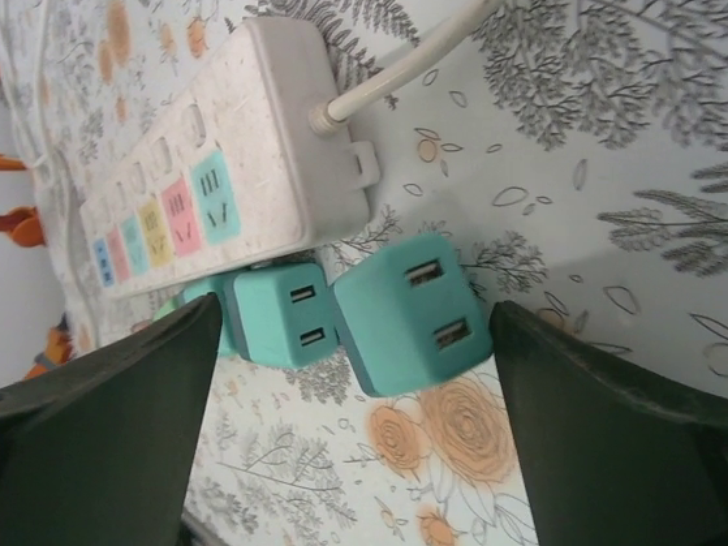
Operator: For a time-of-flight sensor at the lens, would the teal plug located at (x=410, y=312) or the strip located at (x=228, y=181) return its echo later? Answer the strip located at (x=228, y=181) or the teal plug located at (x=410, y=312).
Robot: The strip.
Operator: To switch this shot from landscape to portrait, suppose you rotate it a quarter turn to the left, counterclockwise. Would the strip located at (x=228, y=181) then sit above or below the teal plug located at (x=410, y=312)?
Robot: Below.
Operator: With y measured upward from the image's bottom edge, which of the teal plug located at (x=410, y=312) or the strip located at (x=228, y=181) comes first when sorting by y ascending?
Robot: The teal plug.
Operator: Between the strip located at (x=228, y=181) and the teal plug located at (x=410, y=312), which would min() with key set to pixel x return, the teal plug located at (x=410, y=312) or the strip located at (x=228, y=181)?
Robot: The strip.
